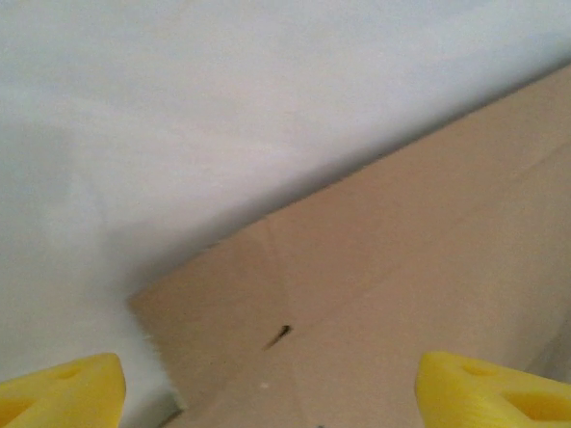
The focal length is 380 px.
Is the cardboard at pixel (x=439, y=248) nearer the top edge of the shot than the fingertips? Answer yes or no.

Yes.

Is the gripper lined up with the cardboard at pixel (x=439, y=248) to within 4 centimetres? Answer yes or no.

No

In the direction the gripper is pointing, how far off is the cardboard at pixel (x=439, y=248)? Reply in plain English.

Only counting the approach direction, the cardboard at pixel (x=439, y=248) is forward of the fingertip plane by 0.107 metres.

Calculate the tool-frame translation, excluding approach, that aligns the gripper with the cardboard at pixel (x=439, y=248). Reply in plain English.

In gripper coordinates, pointing the fingers straight at the cardboard at pixel (x=439, y=248) calls for a shift of 0.091 metres to the right and 0.023 metres down.

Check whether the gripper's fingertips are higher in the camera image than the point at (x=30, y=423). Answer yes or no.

Yes.

